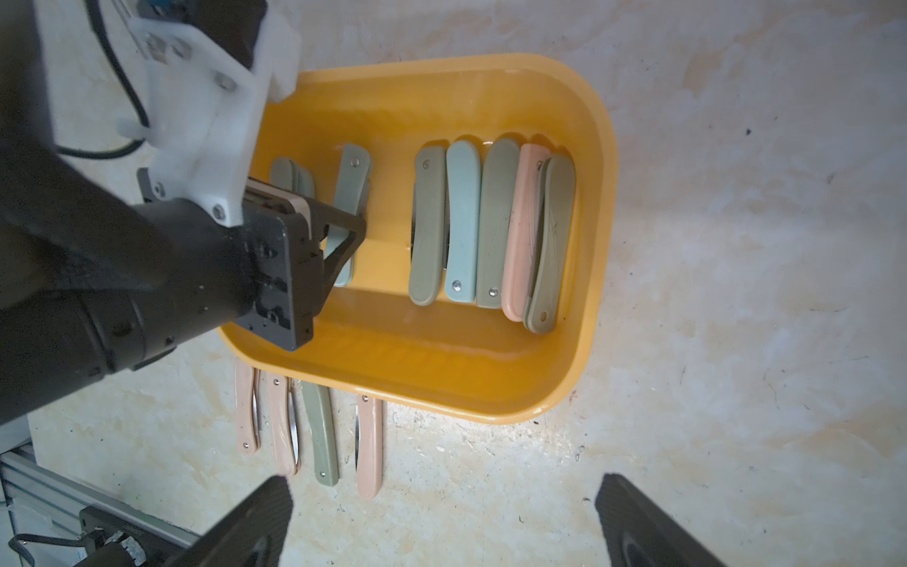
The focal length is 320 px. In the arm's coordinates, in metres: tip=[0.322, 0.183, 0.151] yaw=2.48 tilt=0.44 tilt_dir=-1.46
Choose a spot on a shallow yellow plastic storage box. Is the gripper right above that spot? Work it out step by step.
Shallow yellow plastic storage box: pixel (445, 357)
Going straight down, the gripper lands at: (510, 343)
Error right in the picture ≈ -0.044 m
Error up in the picture ≈ -0.010 m
Picture right, in the arm's axes = (cos(yaw), sin(yaw)) = (cos(2.48), sin(2.48)) = (-0.789, 0.614)
Picture up, in the arm's axes = (-sin(yaw), cos(yaw)) = (-0.614, -0.789)
Move = error right * picture right + error up * picture up = -0.044 * (-0.789, 0.614) + (-0.010) * (-0.614, -0.789) = (0.041, -0.019) m
Target = tip + move = (0.322, 0.183) + (0.041, -0.019) = (0.363, 0.164) m
Length of the move = sqrt(0.041^2 + (-0.019)^2) = 0.045 m
Lined up (within 0.02 m)? 0.045 >= 0.02, so no
